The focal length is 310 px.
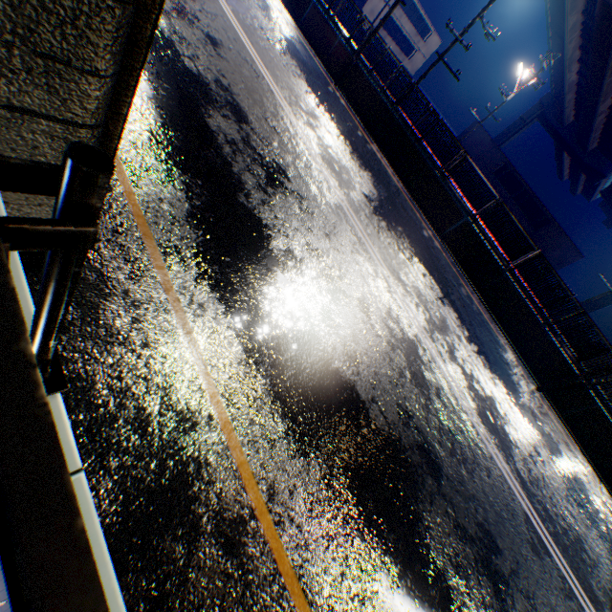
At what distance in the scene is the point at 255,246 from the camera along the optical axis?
5.13 metres

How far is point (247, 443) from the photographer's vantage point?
132 inches

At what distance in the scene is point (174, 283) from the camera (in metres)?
3.77

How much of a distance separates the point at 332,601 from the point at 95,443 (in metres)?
2.81

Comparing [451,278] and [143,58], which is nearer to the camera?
[143,58]

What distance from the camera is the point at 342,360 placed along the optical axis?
5113mm

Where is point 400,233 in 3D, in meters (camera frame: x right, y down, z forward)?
(3.21, -2.46, 10.43)

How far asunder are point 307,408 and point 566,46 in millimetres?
43914

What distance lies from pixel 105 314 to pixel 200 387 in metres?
1.21

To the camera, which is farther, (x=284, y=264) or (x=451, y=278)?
(x=451, y=278)

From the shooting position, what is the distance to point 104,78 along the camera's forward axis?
1.89 metres

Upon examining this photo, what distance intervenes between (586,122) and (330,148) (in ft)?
152

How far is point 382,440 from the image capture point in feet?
15.7

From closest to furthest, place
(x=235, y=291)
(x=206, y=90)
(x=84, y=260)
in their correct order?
(x=84, y=260) < (x=235, y=291) < (x=206, y=90)

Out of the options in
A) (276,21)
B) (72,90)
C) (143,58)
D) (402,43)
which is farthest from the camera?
(402,43)

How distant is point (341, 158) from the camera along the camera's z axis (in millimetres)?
10398

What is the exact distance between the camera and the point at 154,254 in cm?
378

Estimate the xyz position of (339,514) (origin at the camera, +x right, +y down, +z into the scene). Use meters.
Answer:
(0.41, 2.50, 3.66)

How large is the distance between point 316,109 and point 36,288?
1140cm

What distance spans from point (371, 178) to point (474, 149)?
32047 mm

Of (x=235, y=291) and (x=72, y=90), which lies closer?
(x=72, y=90)

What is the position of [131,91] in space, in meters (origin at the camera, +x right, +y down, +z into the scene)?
(-1.56, -1.92, 2.74)

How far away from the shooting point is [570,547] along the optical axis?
7090 mm
